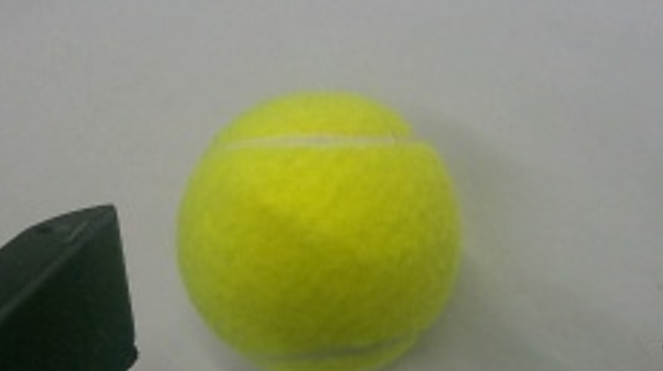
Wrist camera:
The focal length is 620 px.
Q1. How wide must the gripper open to fit around the yellow tennis ball in cm? Round it. Return JSON.
A1. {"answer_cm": 6}

Q2. Estimate depth: the yellow tennis ball. In cm, please. Round it. Return JSON.
A2. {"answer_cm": 12}

